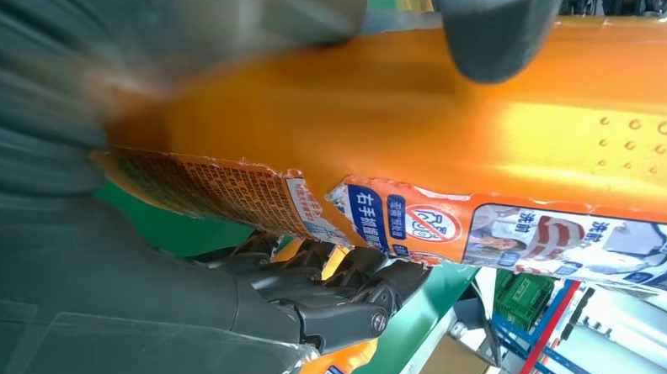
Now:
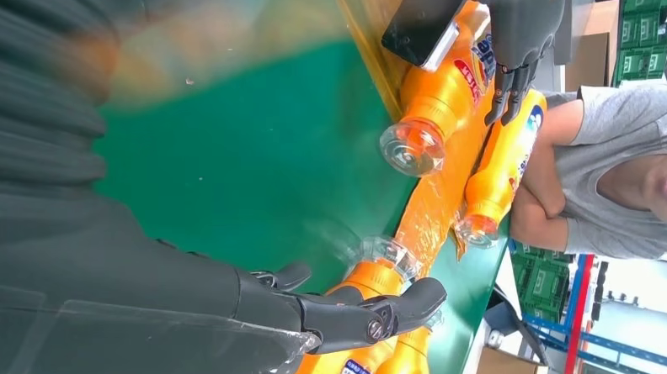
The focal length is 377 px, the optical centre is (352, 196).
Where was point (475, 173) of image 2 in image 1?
hidden
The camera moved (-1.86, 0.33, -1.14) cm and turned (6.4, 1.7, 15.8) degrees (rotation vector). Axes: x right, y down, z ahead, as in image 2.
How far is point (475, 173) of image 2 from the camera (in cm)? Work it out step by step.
In image 1: hidden, so can't triangulate
Depth by eye ≈ 62.8 cm
